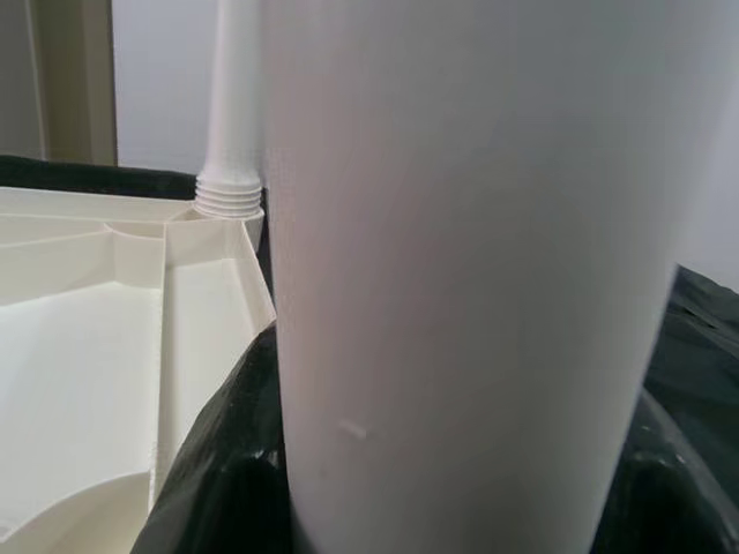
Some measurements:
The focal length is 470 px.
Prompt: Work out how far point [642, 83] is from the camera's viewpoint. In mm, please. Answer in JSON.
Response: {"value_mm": 45}

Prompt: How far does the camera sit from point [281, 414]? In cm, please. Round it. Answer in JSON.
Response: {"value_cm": 6}

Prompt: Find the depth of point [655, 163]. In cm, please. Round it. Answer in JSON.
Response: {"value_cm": 5}

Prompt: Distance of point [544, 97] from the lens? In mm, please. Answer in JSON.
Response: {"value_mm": 45}

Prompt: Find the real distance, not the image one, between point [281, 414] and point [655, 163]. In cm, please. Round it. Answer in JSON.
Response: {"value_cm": 5}

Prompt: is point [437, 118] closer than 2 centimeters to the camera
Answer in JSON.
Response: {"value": false}

